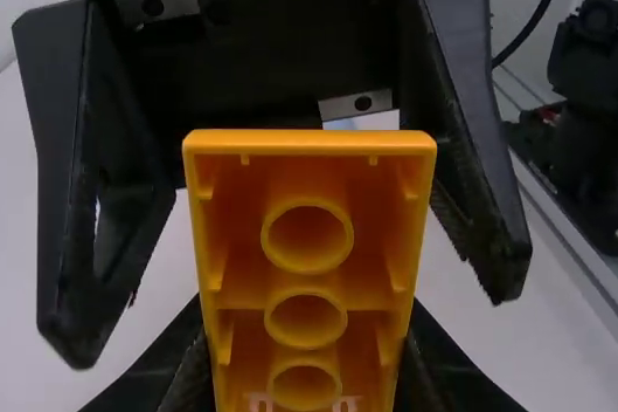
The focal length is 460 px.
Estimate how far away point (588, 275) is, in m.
0.397
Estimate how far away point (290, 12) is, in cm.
12.2
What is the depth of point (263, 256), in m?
0.068
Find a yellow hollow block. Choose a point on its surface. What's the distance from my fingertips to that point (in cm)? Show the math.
Where the fingertips would meet: pixel (299, 309), depth ≈ 9.5 cm
Yellow hollow block: pixel (309, 215), depth ≈ 6.7 cm
Ahead = object depth − fingertip depth = 6.7 − 9.5 = -2.8 cm
Right of the fingertips ≈ 0.1 cm
Down from the fingertips ≈ -2.4 cm
Straight-line distance = √(ahead² + right² + down²) = √((-2.8)² + 0.1² + (-2.4)²) = 3.7 cm
